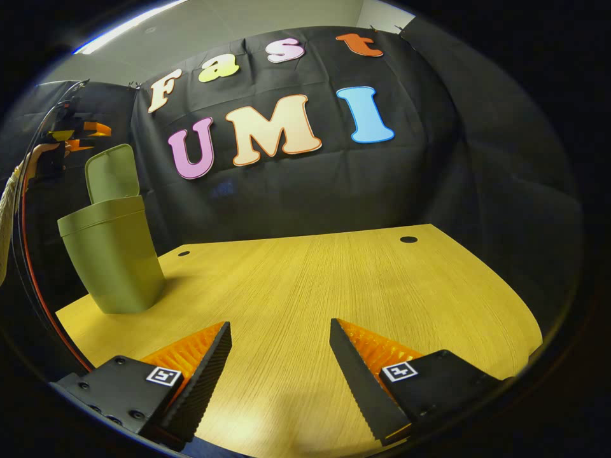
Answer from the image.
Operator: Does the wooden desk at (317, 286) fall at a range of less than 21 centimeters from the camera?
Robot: nope
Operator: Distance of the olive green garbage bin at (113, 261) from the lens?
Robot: about 28.4 centimeters
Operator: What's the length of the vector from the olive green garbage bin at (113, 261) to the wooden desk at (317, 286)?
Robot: about 43.1 centimeters
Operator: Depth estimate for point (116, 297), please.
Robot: about 29.5 centimeters
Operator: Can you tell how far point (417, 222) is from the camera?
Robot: about 69.0 centimeters
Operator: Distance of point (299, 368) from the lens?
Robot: about 19.3 centimeters
